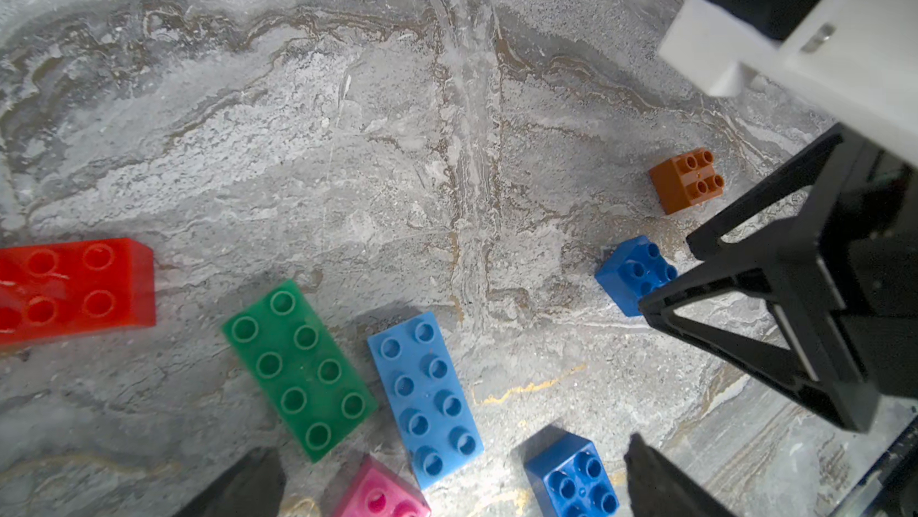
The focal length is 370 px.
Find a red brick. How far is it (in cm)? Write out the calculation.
Location: (42, 293)
Edge pixels: (38, 245), (47, 341)
Apparent span = √((47 − 38)² + (341 − 245)²) = 96 px
Physical span ≈ 3.2 cm
Depth = focal length × physical span ÷ apparent span = 370 × 3.2 ÷ 96 = 12.3 cm
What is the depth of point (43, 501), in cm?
13.4
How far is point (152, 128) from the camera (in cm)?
16.9
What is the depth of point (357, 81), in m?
0.20
